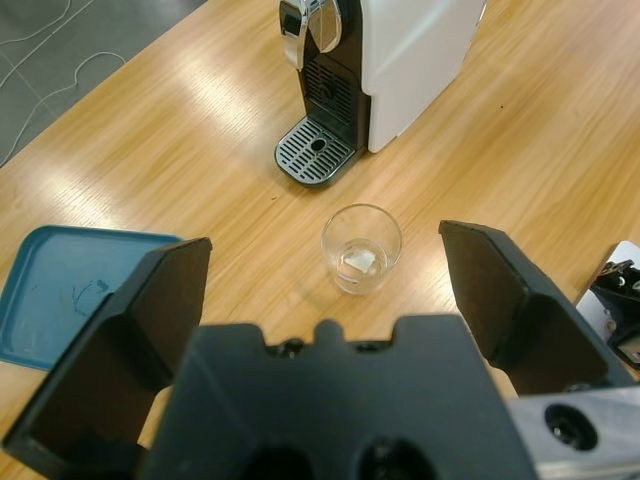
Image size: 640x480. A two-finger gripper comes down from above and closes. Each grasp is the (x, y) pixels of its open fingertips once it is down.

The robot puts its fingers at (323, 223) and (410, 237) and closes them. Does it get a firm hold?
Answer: Yes

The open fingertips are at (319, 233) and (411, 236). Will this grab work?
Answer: Yes

